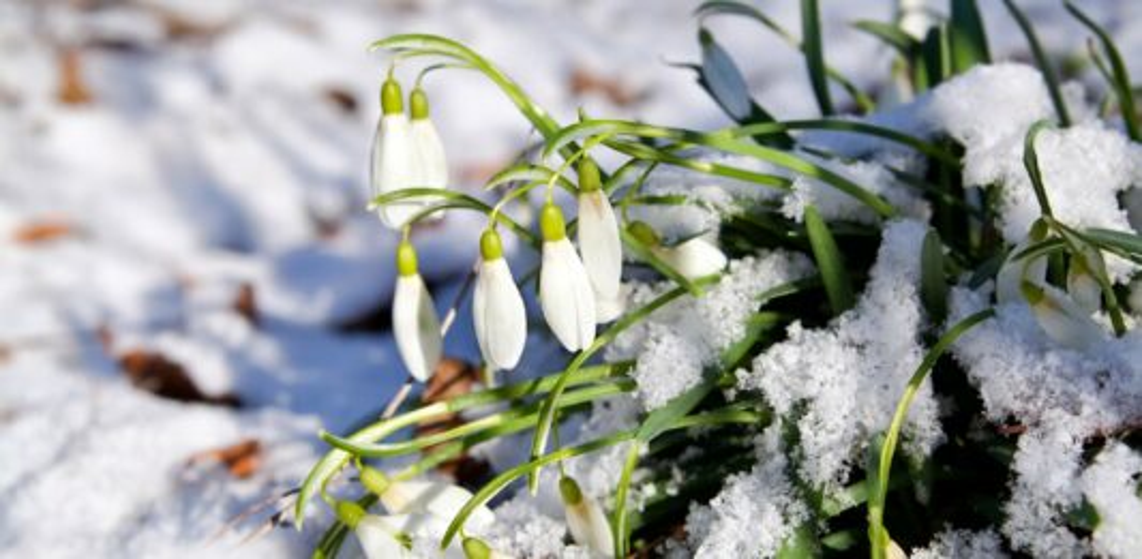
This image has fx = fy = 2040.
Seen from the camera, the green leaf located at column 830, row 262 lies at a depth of 366 mm.
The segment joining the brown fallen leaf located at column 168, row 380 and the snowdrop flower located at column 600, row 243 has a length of 220 mm.
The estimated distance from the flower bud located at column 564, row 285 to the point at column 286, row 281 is 314 mm.
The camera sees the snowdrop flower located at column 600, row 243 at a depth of 345 mm.
